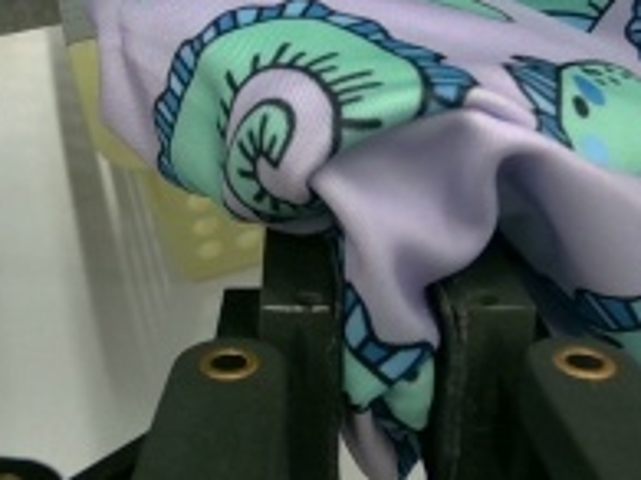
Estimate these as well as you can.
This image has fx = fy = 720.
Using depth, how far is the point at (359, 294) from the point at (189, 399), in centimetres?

Looks like 2 centimetres.

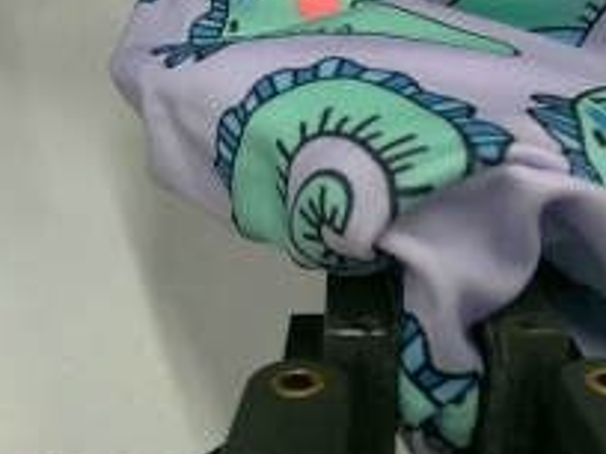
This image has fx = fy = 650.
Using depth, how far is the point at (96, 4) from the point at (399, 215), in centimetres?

Looks like 21 centimetres.

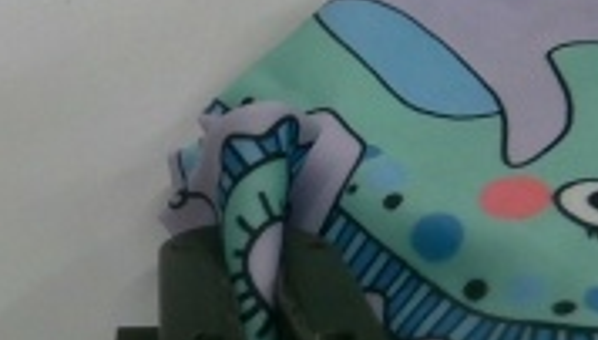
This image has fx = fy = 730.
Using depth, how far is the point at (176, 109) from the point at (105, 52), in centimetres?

Looks like 2 centimetres.

